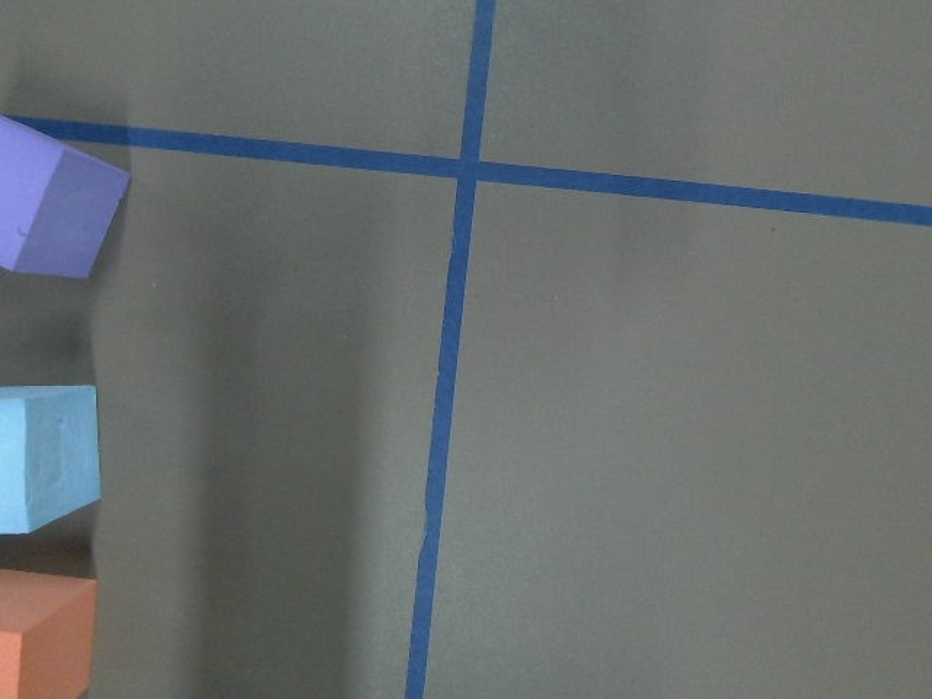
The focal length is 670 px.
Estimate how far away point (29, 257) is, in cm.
30.6
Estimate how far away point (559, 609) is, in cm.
36.8
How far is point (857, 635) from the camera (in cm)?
36.9
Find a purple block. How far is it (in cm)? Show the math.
Location: (60, 195)
Opposite edges: (13, 270), (65, 146)
Apparent span = sqrt((65 - 13)**2 + (270 - 146)**2) = 134 px
Real span ~ 6.0 cm
Distance from the camera = focal length * real span / apparent span = 670 * 6.0 / 134 = 30.0 cm
